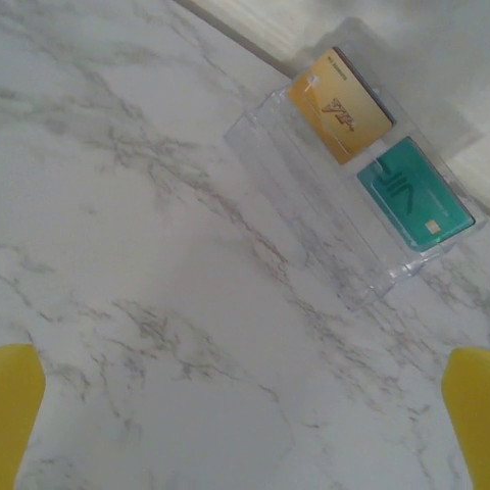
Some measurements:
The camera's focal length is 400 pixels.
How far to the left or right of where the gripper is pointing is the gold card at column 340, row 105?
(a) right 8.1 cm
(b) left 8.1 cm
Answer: a
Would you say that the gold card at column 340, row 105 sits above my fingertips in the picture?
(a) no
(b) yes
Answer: b
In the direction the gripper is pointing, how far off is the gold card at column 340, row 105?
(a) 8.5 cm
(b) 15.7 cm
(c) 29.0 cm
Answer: c
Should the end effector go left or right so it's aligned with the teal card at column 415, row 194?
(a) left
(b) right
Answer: b
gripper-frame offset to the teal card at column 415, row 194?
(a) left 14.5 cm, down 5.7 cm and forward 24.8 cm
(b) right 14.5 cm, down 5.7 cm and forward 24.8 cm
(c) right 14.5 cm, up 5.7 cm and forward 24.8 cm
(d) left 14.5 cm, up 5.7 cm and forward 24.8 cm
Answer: b
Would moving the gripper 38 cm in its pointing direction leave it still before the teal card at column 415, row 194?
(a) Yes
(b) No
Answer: b
